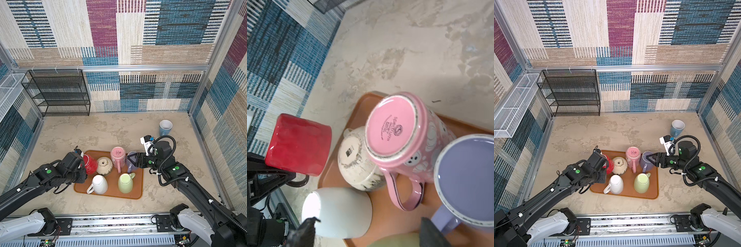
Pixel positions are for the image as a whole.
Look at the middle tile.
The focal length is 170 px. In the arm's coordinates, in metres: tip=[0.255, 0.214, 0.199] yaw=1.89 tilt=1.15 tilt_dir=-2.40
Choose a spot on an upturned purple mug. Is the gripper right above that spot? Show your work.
Upturned purple mug: at (485, 178)
Where the gripper would land: (462, 231)
Error right in the image ≈ 0.051 m
Error up in the image ≈ 0.035 m
Image right, in the arm's axes = (cos(yaw), sin(yaw)) = (cos(1.89), sin(1.89)) = (-0.314, 0.949)
Image up, in the arm's axes = (-sin(yaw), cos(yaw)) = (-0.949, -0.314)
Move = error right × image right + error up × image up = 0.051 × (-0.314, 0.949) + 0.035 × (-0.949, -0.314) = (-0.049, 0.037) m
New position = tip + move = (0.255, 0.214) + (-0.049, 0.037) = (0.206, 0.251) m
Distance to move = √((-0.049)² + 0.037²) = 0.061 m
Lined up (within 0.02 m)? 0.061 ≥ 0.02, so no
